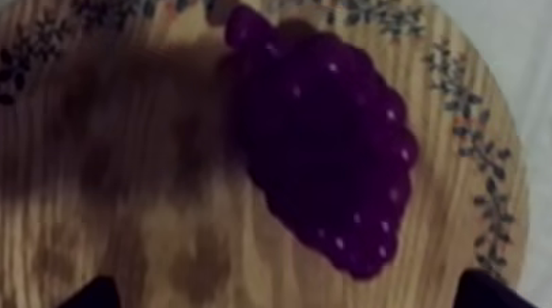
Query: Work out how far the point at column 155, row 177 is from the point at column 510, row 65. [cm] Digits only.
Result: 19.2
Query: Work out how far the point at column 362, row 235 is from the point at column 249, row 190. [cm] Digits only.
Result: 5.8
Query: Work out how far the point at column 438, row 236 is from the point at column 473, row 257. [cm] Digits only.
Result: 2.7
